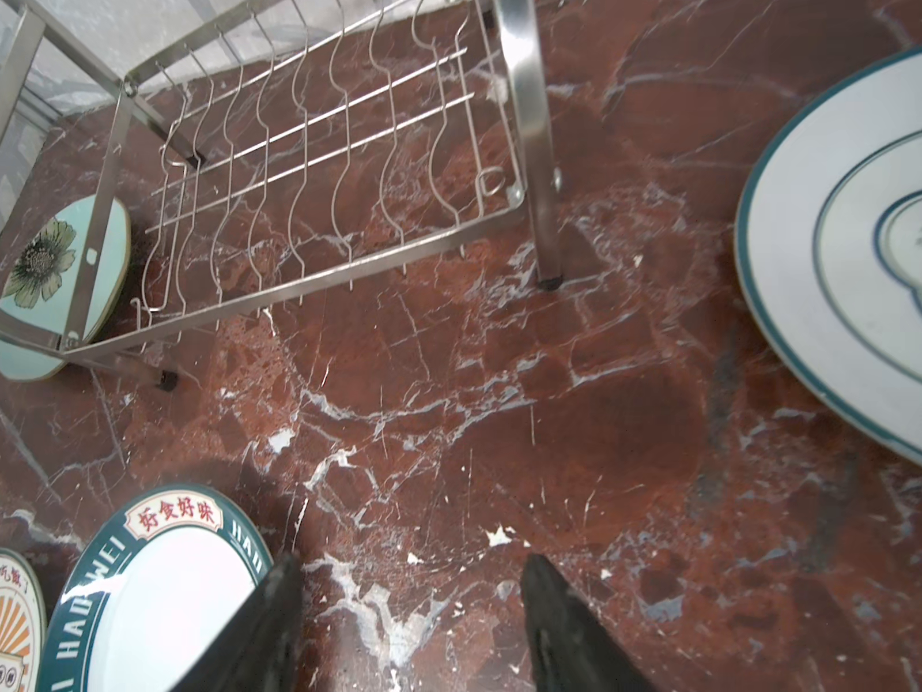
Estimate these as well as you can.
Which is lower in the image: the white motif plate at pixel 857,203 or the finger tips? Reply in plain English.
The finger tips are lower in the image.
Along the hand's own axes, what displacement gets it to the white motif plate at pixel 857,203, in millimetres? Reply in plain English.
Head 225 millimeters right, 61 millimeters up and 138 millimeters forward.
